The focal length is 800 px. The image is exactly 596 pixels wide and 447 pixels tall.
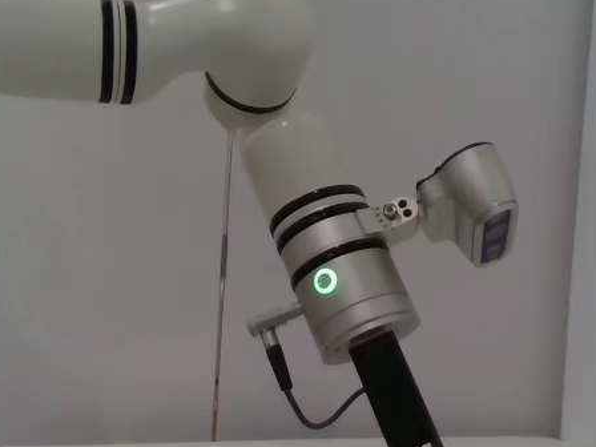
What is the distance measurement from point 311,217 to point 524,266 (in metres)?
0.470

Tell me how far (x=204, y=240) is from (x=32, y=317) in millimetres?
169

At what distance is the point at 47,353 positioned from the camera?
77.0 cm

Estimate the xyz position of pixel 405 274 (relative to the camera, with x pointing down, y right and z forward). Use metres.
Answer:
(0.052, 0.109, 0.812)

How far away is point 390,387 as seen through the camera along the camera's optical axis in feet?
1.297

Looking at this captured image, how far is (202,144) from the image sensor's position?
0.773 meters

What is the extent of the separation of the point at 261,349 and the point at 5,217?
10.40 inches

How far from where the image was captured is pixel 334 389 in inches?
31.97

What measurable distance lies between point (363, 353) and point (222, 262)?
399 millimetres

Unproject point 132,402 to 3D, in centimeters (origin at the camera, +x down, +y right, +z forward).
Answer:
(17.1, -15.7, 78.4)

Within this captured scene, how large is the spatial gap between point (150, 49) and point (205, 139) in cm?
37.5

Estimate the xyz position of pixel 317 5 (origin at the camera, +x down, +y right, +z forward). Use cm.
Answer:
(-20.9, 1.9, 77.7)

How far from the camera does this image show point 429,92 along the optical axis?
80.0 centimetres

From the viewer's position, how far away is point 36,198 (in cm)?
75.7

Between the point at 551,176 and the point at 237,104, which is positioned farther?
the point at 551,176

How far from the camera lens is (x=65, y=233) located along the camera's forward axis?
0.763 metres

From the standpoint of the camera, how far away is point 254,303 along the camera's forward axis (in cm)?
79.3

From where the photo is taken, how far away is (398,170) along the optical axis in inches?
31.58

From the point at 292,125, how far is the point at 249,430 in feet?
1.463

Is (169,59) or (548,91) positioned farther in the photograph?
(548,91)

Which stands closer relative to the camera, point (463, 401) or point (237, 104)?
point (237, 104)
